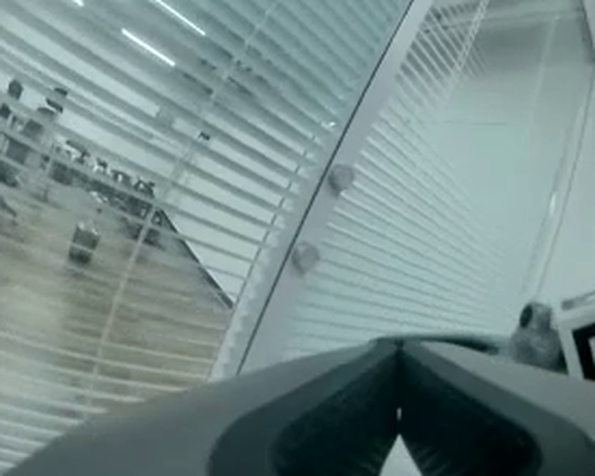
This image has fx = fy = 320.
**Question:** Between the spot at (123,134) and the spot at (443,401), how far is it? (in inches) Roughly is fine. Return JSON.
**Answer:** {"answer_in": 13}

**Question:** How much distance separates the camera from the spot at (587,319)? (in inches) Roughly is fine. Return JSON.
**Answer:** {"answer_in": 5}

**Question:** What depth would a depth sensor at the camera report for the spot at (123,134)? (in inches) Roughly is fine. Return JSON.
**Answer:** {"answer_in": 11}

